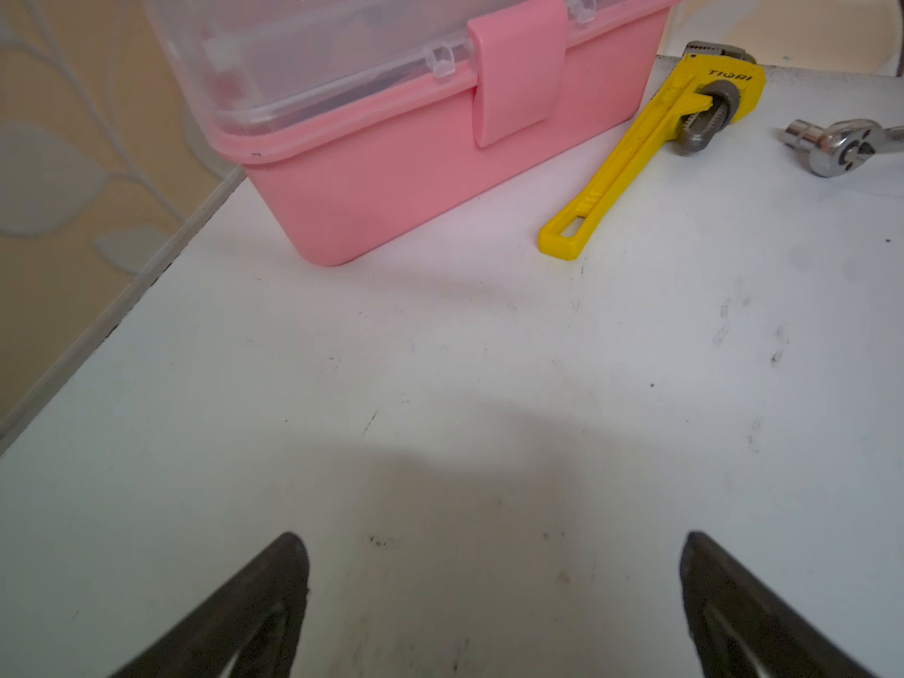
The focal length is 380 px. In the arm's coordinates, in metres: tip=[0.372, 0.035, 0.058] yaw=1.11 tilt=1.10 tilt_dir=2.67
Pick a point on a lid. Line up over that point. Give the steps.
Lid: pixel (270, 62)
Going straight down, the gripper lands at: (492, 576)
Offset right in the picture ≈ -0.083 m
Offset up in the picture ≈ 0.145 m
Picture right, in the arm's axes = (cos(yaw), sin(yaw)) = (cos(1.11), sin(1.11)) = (0.445, 0.896)
Picture up, in the arm's axes = (-sin(yaw), cos(yaw)) = (-0.896, 0.445)
Move = offset right × picture right + offset up × picture up = -0.083 × (0.445, 0.896) + 0.145 × (-0.896, 0.445) = (-0.167, -0.010) m
Goal = tip + move = (0.372, 0.035) + (-0.167, -0.010) = (0.205, 0.025) m
Distance to move = √((-0.167)² + (-0.010)²) = 0.167 m
Lined up already (within 0.02 m)? 0.167 ≥ 0.02, so no
